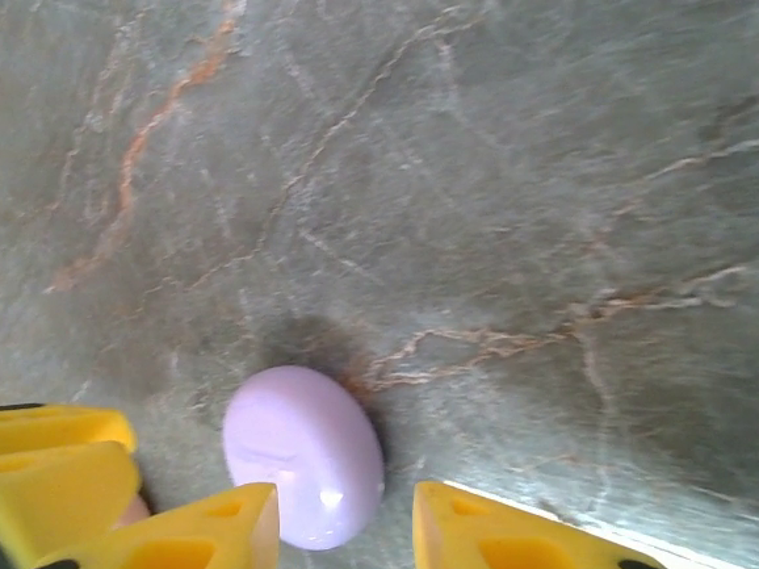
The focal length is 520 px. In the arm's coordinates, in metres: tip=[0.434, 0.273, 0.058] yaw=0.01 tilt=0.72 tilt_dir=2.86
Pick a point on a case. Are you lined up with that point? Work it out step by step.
Case: at (303, 455)
Where the gripper would land if it went straight down: (446, 430)
Offset right in the picture ~ -0.026 m
Offset up in the picture ~ -0.007 m
Picture right, in the arm's axes = (cos(yaw), sin(yaw)) = (cos(0.01), sin(0.01)) = (1.000, 0.010)
Picture up, in the arm's axes = (-sin(yaw), cos(yaw)) = (-0.010, 1.000)
Move = offset right * picture right + offset up * picture up = -0.026 * (1.000, 0.010) + (-0.007) * (-0.010, 1.000) = (-0.026, -0.007) m
New position = tip + move = (0.434, 0.273) + (-0.026, -0.007) = (0.408, 0.266) m
Length of the move = sqrt((-0.026)**2 + (-0.007)**2) = 0.027 m
Lined up (within 0.02 m)? 0.027 >= 0.02, so no
